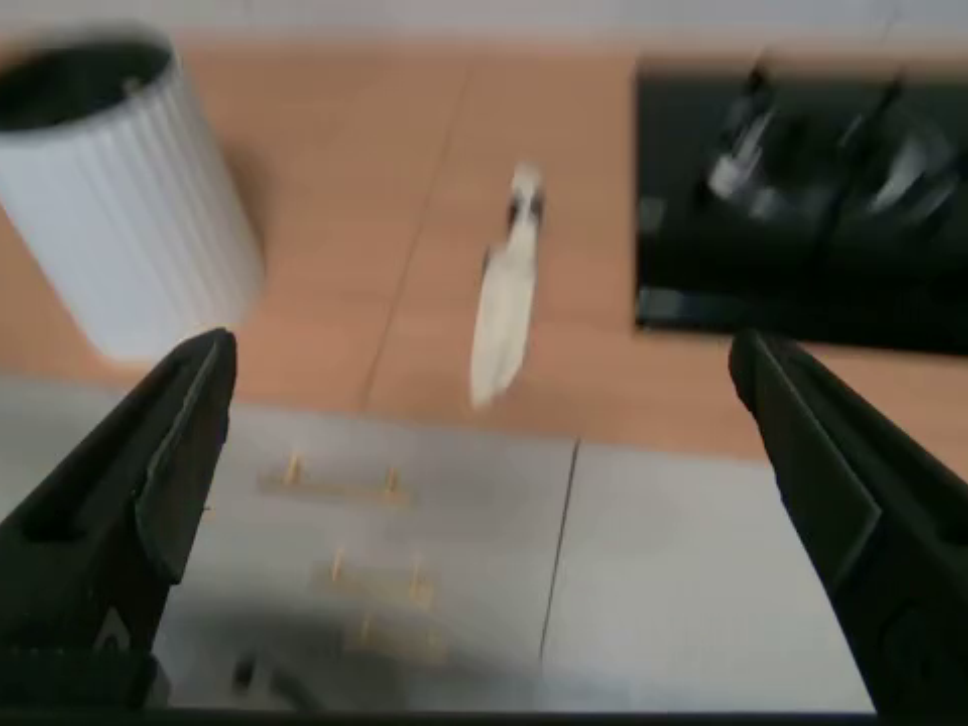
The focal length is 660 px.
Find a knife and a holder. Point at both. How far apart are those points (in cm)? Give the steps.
Knife: at (507, 293), depth ≈ 50.2 cm
Holder: at (109, 192), depth ≈ 39.8 cm
Gap across the image ≈ 25.8 cm
Depth gap = 50.2 - 39.8 = 10.4 cm
Straight-line distance = sqrt(gap across the image^2 + depth gap^2) = sqrt(25.8^2 + 10.4^2) = 27.8 cm
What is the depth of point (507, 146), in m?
0.635
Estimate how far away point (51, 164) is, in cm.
36.8
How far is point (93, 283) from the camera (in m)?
0.435
